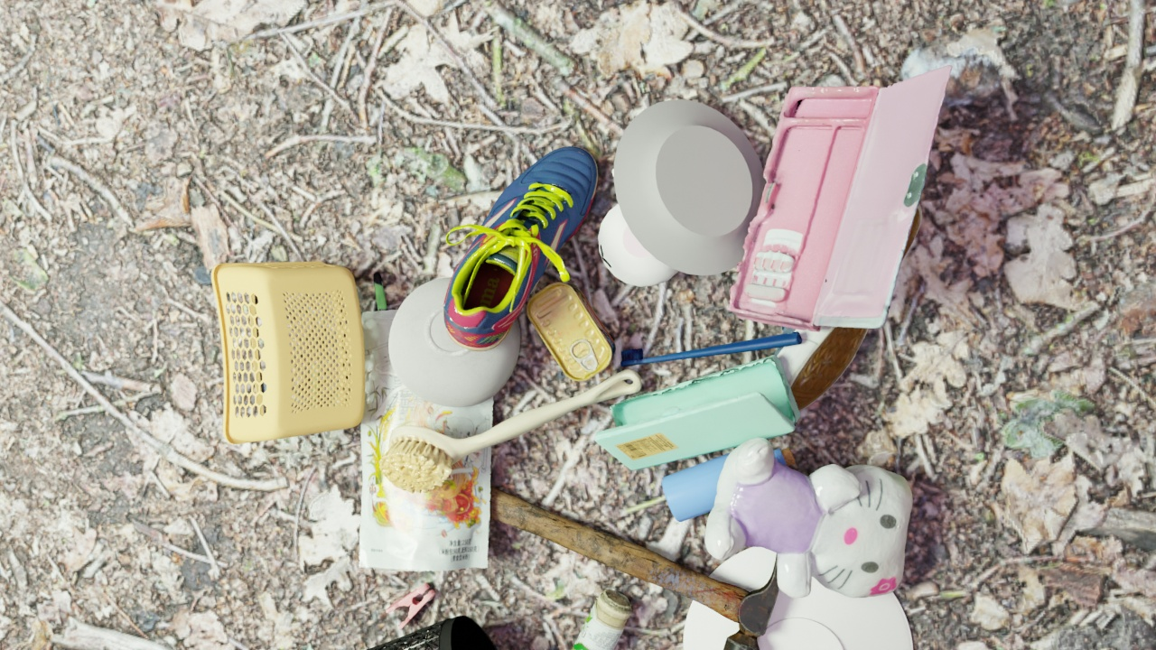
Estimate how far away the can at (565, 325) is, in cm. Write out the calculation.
Edges: (542, 288), (599, 373)
Real span ≈ 10.3 cm
Span in pixels = √((599 − 542)² + (373 − 288)²) = 102 px
Focal length ≈ 830 px
Depth = focal length × real span ÷ span in pixels = 830 × 10.3 ÷ 102 = 83.8 cm
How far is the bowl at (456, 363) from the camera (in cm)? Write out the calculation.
Edges: (395, 312), (504, 384)
Real span ≈ 13.1 cm
Span in pixels = √((504 − 395)² + (384 − 312)²) = 131 px
Depth = focal length × real span ÷ span in pixels = 830 × 13.1 ÷ 131 = 83.0 cm
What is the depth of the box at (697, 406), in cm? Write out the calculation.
Edges: (596, 442), (790, 390)
Real span ≈ 19.0 cm
Span in pixels = √((790 − 596)² + (442 − 390)²) = 201 px
Depth = focal length × real span ÷ span in pixels = 830 × 19.0 ÷ 201 = 78.5 cm
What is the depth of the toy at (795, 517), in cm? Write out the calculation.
Edges: (712, 507), (905, 555)
Real span ≈ 18.8 cm
Span in pixels = √((905 − 712)² + (555 − 507)²) = 199 px
Depth = focal length × real span ÷ span in pixels = 830 × 18.8 ÷ 199 = 78.4 cm
